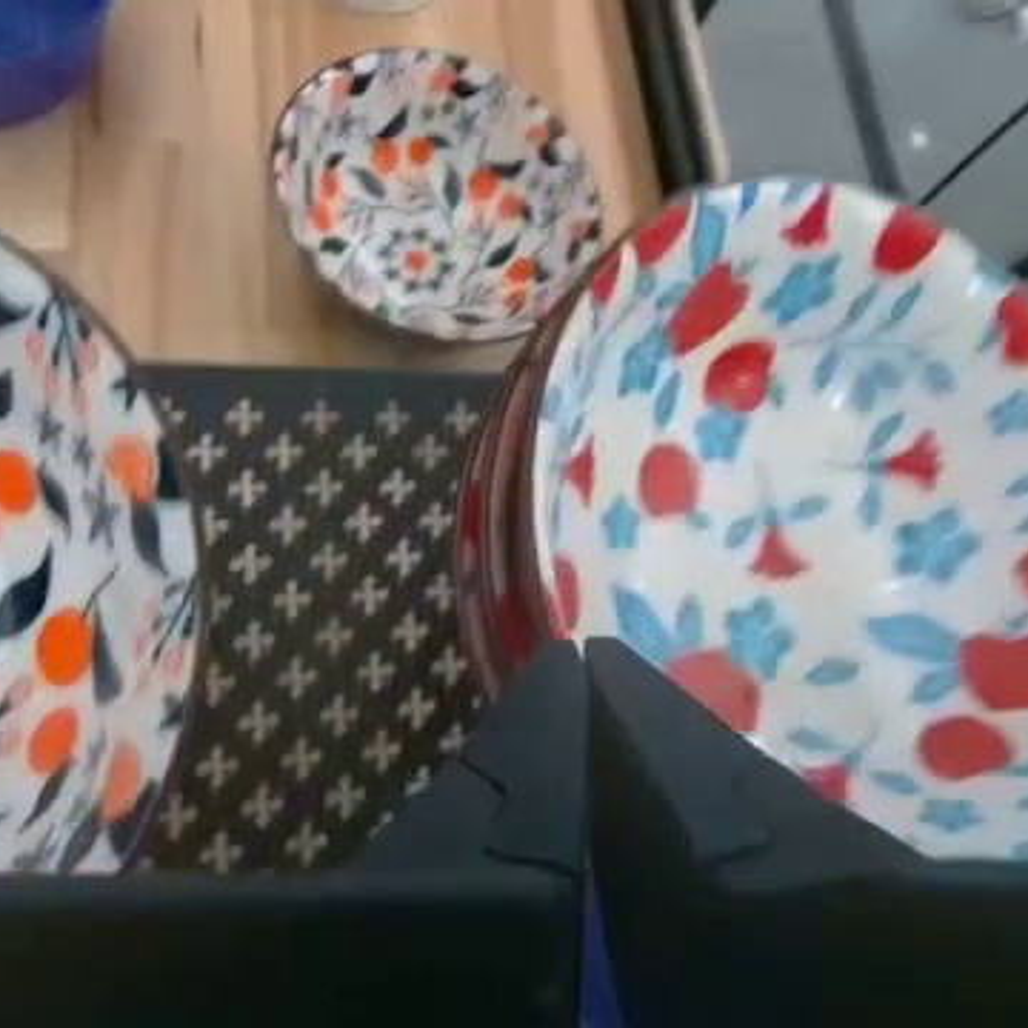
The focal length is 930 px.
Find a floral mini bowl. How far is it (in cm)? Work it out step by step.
Pixel: (435, 189)
Endpoints: (338, 292), (524, 91)
Size in pixels = √((524 - 338)² + (292 - 91)²) = 274 px
True size ≈ 10.5 cm
Distance from the camera = focal length × true size / size in pixels = 930 × 10.5 / 274 = 35.6 cm
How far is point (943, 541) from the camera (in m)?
0.184
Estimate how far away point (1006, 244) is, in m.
1.849
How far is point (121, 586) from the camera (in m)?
0.142
